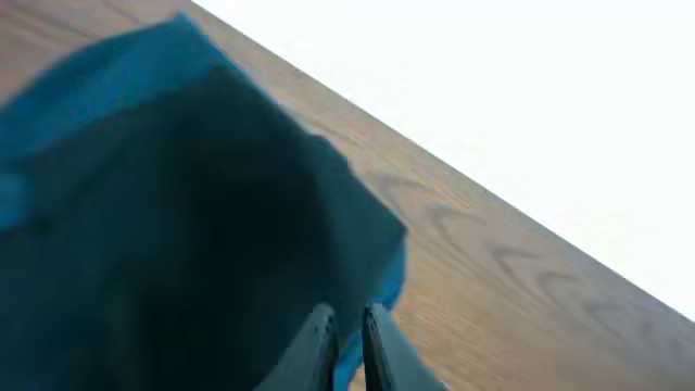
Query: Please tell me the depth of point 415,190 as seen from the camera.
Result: It's about 47.0 centimeters away.
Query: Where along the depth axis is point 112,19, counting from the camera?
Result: Approximately 36.0 centimeters.
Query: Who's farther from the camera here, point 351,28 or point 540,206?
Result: Looks like point 540,206.
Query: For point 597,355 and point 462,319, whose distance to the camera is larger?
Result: Point 597,355 is farther.
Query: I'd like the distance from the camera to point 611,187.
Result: It's roughly 45.8 centimeters from the lens.
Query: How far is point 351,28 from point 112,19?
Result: approx 24.9 centimeters
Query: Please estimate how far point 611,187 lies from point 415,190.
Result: About 25.7 centimeters.
